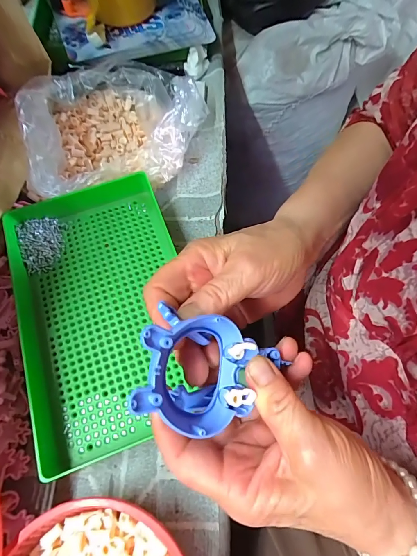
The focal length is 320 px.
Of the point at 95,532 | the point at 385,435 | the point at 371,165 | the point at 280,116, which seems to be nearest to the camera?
the point at 95,532

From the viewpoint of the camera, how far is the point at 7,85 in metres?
0.349

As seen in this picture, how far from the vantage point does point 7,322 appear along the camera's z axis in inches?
11.84

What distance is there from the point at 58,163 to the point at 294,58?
451 millimetres

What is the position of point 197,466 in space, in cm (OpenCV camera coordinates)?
(-0.6, 9.9, 16.9)

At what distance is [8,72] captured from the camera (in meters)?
0.337

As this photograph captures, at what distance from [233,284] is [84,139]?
0.285 metres

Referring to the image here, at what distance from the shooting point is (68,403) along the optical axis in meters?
0.269

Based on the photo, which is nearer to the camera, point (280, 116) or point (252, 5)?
point (252, 5)

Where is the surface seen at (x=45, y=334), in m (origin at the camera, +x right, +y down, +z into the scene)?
(-0.149, 0.051, 0.292)

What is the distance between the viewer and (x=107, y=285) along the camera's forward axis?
0.309m

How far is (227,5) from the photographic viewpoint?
1.605ft

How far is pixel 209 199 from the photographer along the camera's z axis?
1.186ft

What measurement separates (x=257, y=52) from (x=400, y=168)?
1.329 ft

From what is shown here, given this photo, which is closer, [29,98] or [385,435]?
[385,435]

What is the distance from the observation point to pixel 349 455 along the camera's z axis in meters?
0.158

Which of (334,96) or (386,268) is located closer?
(386,268)

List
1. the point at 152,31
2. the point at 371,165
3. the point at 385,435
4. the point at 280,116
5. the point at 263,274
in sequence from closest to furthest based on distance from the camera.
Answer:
the point at 263,274 → the point at 385,435 → the point at 371,165 → the point at 152,31 → the point at 280,116

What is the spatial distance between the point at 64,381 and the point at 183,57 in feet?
1.389

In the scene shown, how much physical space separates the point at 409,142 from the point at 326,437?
0.649 feet

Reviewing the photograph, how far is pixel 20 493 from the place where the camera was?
250 millimetres

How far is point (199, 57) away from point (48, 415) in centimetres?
45.3

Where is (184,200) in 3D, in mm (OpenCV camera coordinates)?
(-28, -89, 364)
